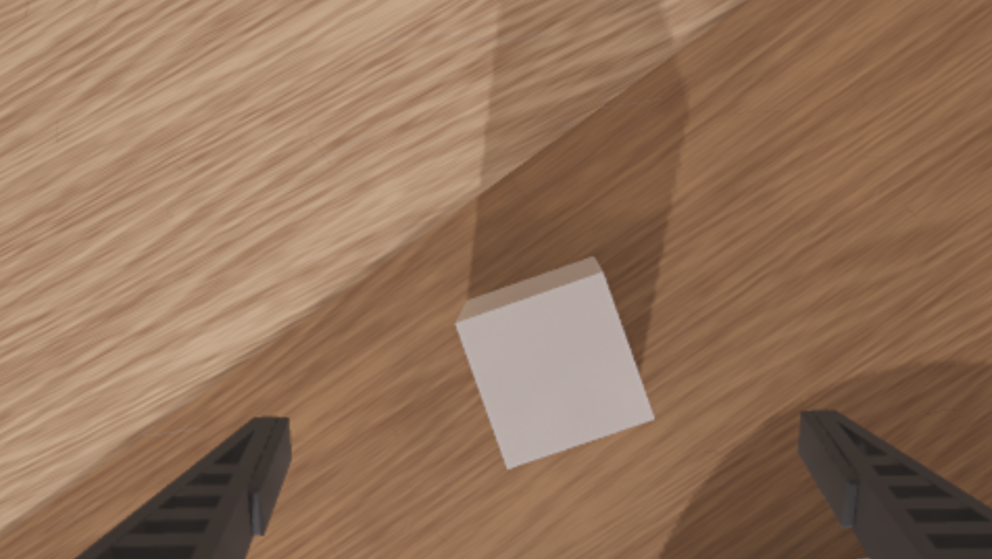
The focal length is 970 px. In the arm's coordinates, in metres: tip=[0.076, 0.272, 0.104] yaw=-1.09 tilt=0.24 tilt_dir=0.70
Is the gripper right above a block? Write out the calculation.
Block: pixel (553, 363)
Going straight down, the gripper lands at: (543, 349)
Gap right in the image ≈ 0.003 m
Gap up in the image ≈ -0.004 m
Image right, in the arm's axes = (cos(yaw), sin(yaw)) = (cos(-1.09), sin(-1.09)) = (0.462, -0.887)
Image up, in the arm's axes = (-sin(yaw), cos(yaw)) = (0.887, 0.462)
Move = gap right * image right + gap up * image up = 0.003 * (0.462, -0.887) + (-0.004) * (0.887, 0.462) = (-0.002, -0.005) m
Goal = tip + move = (0.076, 0.272) + (-0.002, -0.005) = (0.074, 0.267) m
Length of the move = sqrt((-0.002)^2 + (-0.005)^2) = 0.005 m
Lined up (within 0.02 m)? 0.005 < 0.02, so yes
